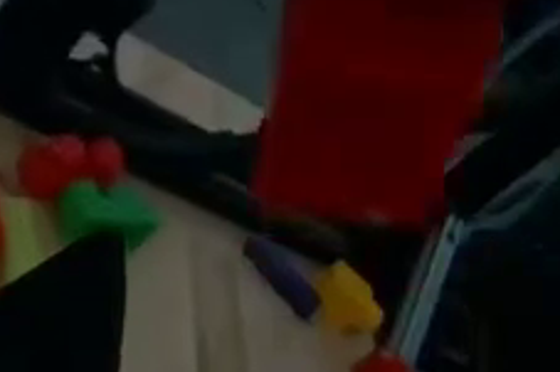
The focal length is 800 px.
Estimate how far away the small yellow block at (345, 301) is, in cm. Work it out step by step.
Real span ≈ 5.7 cm
Opposite edges: (328, 267), (360, 331)
Span in pixels = √((360 - 328)² + (331 - 267)²) = 72 px
Distance from the camera = focal length · real span / span in pixels = 800 · 5.7 / 72 = 63.3 cm
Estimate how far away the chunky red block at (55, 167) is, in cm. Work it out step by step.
Real span ≈ 4.6 cm
Opposite edges: (18, 179), (86, 159)
Span in pixels = √((86 - 18)² + (179 - 159)²) = 71 px
Distance from the camera = focal length · real span / span in pixels = 800 · 4.6 / 71 = 51.8 cm
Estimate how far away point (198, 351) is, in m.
0.524
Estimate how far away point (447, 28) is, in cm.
10.5
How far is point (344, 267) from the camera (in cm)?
66.6
